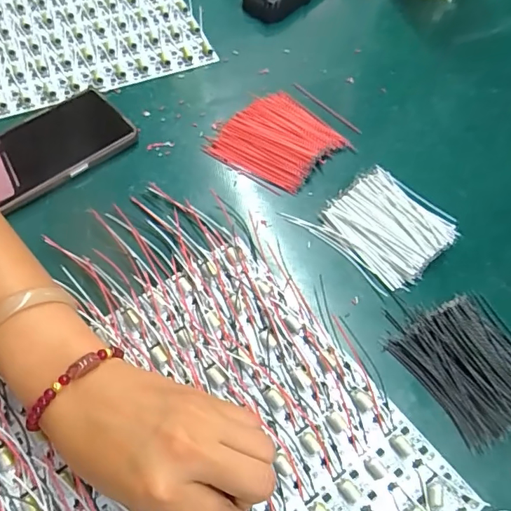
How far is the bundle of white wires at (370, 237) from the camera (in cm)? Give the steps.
Endpoints: (283, 215), (458, 236)
Actual size: about 13.8 cm
Apparent size = sqrt((458 - 283)^2 + (236 - 215)^2) = 176 px
Focal length: about 470 px
Depth = focal length * actual size / apparent size = 470 * 13.8 / 176 = 36.9 cm
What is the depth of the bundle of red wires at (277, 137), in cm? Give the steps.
Endpoints: (205, 149), (350, 145)
Actual size: about 12.8 cm
Apparent size = sqrt((350 - 205)^2 + (149 - 145)^2) = 145 px
Depth = focal length * actual size / apparent size = 470 * 12.8 / 145 = 41.5 cm
